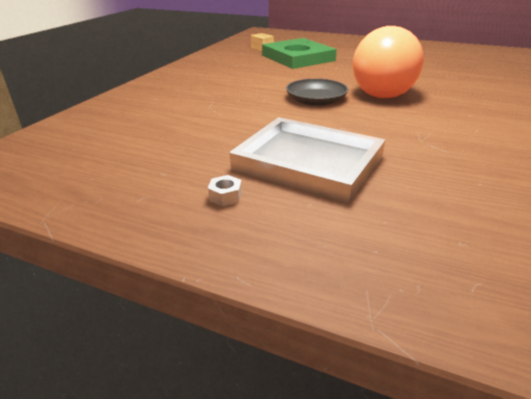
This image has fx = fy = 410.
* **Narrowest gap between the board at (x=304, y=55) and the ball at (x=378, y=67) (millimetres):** 99
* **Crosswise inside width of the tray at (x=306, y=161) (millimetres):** 61
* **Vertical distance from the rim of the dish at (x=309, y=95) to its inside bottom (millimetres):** 8
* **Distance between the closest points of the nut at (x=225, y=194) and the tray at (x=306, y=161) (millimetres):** 22
